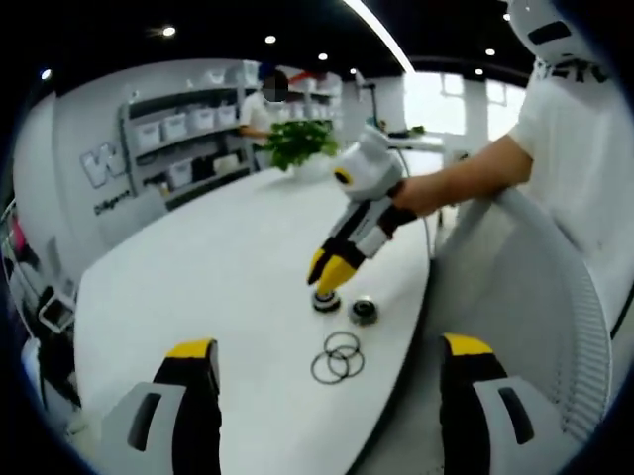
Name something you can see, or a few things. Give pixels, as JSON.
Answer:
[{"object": "rings", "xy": [345, 357]}]

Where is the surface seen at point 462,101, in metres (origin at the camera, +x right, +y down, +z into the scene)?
(3.054, -3.161, 3.123)

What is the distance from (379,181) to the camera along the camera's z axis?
0.216 m

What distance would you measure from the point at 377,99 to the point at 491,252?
5436mm

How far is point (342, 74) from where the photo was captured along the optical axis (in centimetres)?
399.4

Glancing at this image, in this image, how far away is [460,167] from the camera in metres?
0.248

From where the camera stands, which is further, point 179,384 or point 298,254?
point 298,254

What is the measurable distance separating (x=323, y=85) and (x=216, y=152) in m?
2.547

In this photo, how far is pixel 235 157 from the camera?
2.375m

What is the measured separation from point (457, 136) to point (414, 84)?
5.091 ft

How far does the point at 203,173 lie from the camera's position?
2026mm

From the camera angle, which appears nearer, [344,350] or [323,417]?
[323,417]

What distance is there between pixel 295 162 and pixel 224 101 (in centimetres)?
232.8

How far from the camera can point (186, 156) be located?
2075mm

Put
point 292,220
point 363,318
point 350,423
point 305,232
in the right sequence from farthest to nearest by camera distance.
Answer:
point 292,220 → point 305,232 → point 363,318 → point 350,423

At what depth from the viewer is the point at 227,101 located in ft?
7.072

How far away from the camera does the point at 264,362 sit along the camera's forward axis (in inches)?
9.11

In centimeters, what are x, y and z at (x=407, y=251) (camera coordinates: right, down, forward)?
(16.7, 1.6, 40.1)
